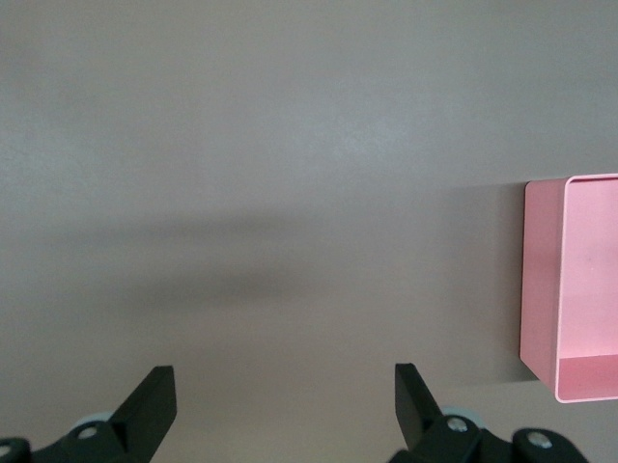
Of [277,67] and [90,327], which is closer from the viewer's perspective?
[277,67]

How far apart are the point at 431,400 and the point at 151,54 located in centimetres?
57.6

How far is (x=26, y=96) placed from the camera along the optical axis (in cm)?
52.8

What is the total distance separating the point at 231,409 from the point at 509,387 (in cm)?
46.6

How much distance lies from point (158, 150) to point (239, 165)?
12.0 centimetres

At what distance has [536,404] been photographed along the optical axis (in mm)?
631

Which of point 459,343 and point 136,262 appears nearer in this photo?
point 136,262

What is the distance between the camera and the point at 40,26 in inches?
20.33

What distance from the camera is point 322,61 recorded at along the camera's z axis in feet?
1.758

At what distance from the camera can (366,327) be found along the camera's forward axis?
1.963ft

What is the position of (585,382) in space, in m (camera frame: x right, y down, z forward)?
(0.412, 0.225, 0.557)

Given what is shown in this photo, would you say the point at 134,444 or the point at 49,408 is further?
the point at 49,408

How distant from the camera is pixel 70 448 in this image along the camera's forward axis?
9.8 centimetres

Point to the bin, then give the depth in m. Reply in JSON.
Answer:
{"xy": [580, 288], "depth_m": 0.599}

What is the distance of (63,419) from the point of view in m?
0.602

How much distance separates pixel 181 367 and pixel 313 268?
26.6cm

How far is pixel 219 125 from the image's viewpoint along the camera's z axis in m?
0.545

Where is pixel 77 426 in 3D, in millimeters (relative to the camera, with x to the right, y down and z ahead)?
(-67, 56, 107)
